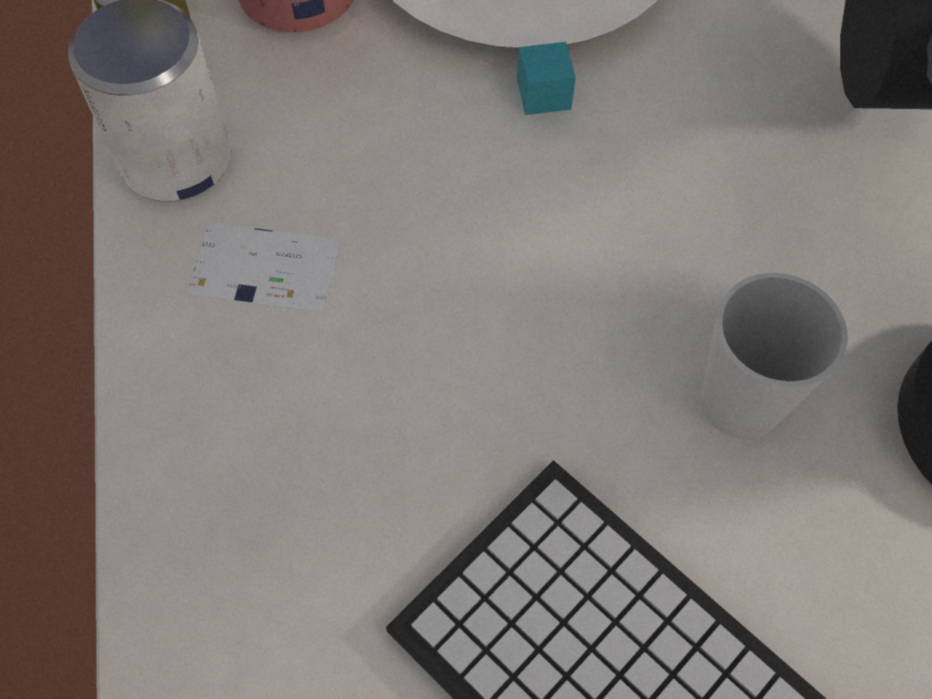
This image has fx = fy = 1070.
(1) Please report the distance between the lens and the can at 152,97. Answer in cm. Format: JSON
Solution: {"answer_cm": 60.6}
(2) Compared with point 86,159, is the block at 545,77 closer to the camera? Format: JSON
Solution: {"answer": true}
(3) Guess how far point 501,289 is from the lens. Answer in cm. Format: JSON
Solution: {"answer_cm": 66.4}
